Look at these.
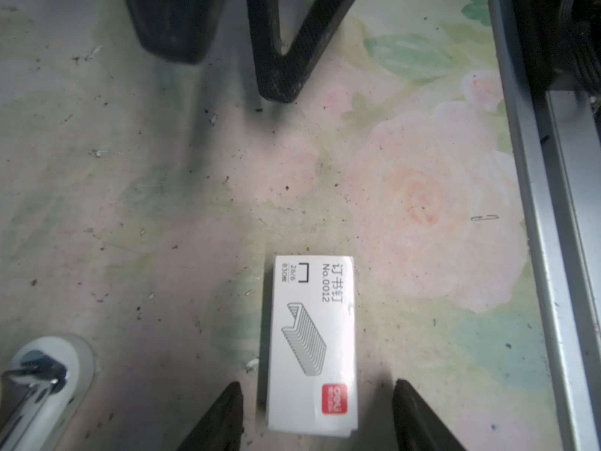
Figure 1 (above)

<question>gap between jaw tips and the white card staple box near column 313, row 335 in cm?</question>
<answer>2.2</answer>
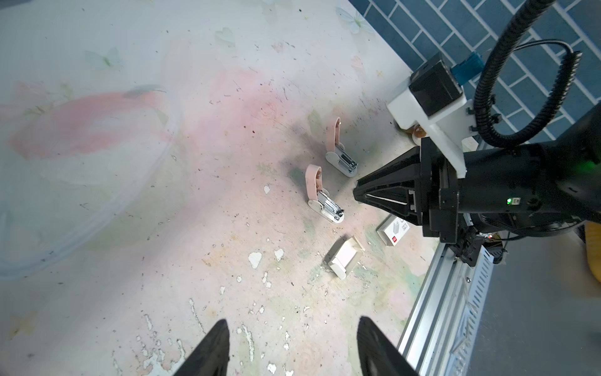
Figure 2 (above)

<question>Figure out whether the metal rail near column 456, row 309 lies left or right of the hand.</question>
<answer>right</answer>
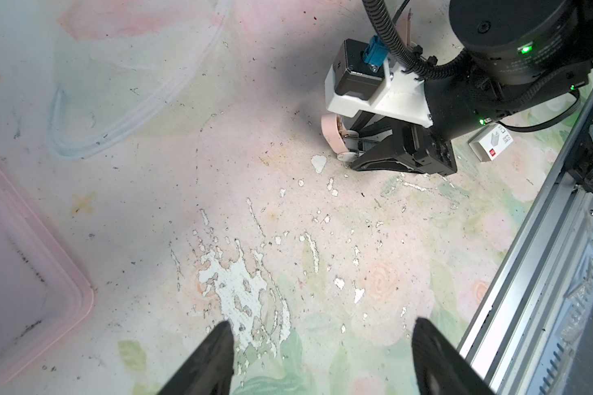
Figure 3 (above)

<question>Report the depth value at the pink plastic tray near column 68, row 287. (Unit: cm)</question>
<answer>21.8</answer>
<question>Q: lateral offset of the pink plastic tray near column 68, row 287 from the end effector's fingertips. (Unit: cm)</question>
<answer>left: 20.0</answer>
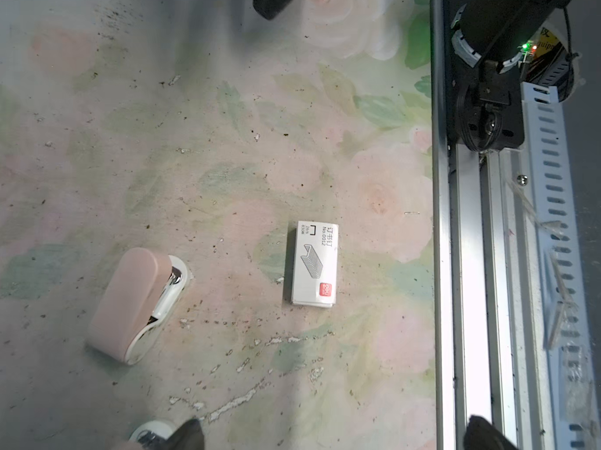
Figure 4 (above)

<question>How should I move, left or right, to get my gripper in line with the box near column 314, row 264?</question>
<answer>left</answer>
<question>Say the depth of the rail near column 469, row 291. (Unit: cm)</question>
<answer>23.9</answer>
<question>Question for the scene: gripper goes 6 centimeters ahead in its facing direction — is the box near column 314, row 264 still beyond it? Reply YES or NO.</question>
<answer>YES</answer>
